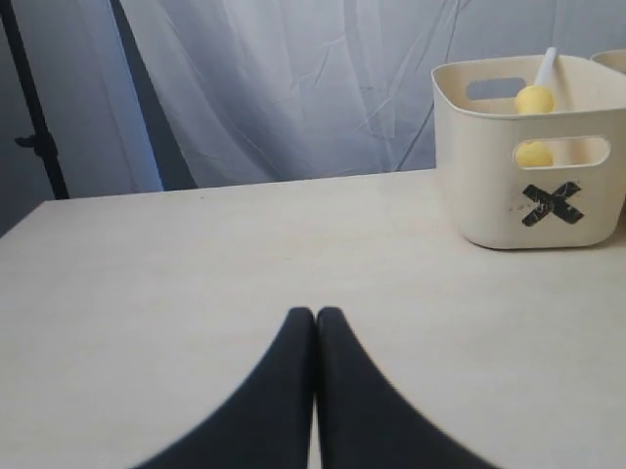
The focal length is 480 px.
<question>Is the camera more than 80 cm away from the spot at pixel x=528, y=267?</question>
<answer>No</answer>
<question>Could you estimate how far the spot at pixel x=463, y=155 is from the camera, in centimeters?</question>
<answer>47.5 cm</answer>
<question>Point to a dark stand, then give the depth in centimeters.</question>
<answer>x=33, y=118, 75.5 cm</answer>
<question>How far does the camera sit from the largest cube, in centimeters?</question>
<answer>This photo doesn't show any largest cube.</answer>
